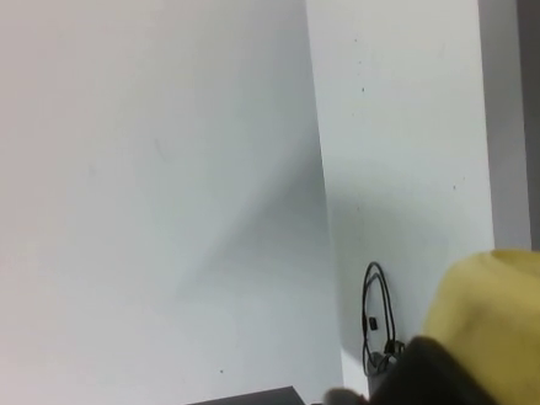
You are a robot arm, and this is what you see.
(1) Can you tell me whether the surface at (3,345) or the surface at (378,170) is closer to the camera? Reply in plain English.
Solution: Going with the surface at (378,170).
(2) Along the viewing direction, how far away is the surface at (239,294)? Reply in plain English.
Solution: Around 4.5 feet.
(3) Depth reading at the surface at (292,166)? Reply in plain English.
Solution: 4.5 feet.
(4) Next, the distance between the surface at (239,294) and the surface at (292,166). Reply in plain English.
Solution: roughly 0.8 feet
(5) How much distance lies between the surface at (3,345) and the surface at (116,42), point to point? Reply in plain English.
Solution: Just about 1.8 feet.
